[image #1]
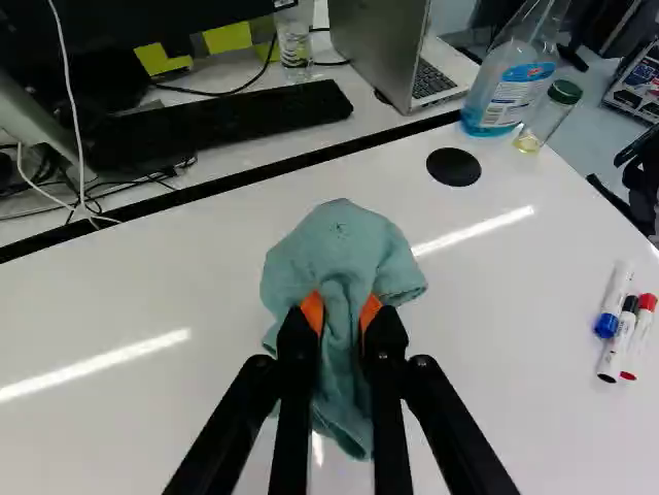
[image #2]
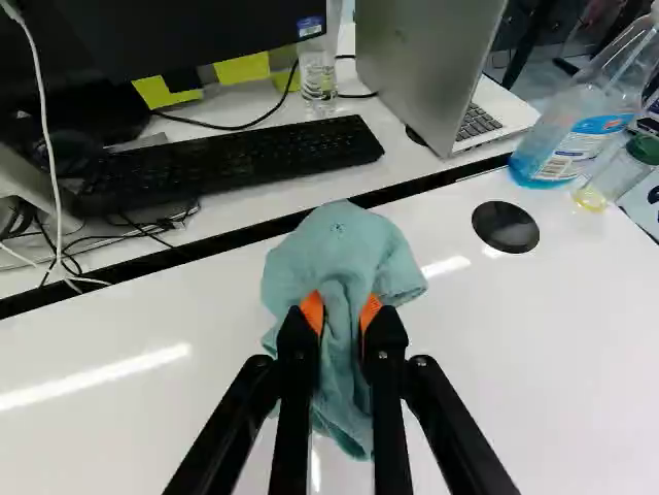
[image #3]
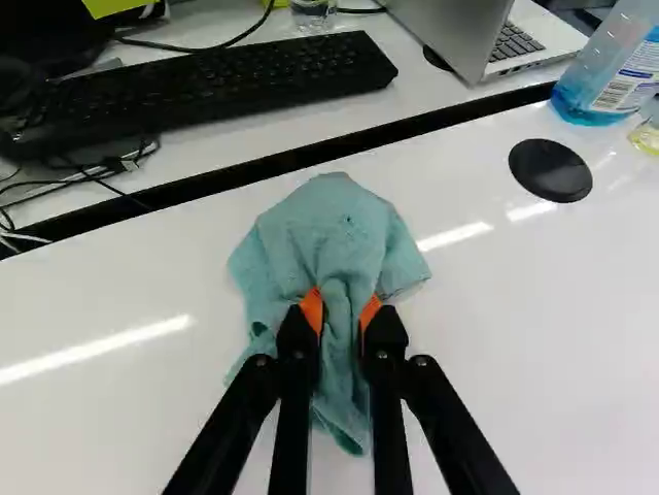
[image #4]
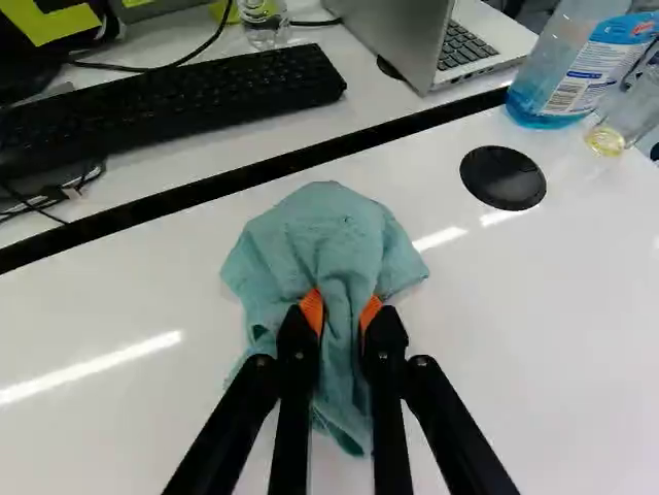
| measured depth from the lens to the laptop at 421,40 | 26.5 centimetres |
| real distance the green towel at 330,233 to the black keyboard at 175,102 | 26.4 centimetres |
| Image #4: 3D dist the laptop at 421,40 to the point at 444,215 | 19.6 centimetres |
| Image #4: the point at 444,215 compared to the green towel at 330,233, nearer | The green towel at 330,233 |
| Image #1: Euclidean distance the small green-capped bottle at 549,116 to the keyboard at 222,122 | 52.6 centimetres |
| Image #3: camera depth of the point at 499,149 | 27.9 centimetres |
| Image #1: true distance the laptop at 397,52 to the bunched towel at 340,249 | 42.7 centimetres |
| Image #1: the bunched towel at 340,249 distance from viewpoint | 13.8 centimetres |
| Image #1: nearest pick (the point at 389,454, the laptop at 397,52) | The point at 389,454 |
